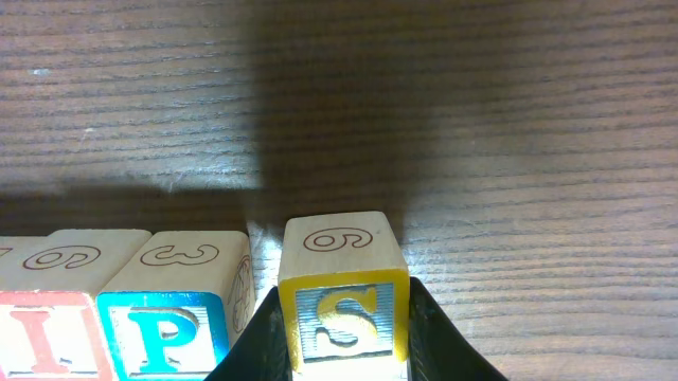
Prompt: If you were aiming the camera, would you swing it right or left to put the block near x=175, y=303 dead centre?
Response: left

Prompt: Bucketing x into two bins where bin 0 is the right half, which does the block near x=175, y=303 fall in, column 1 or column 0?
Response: column 1

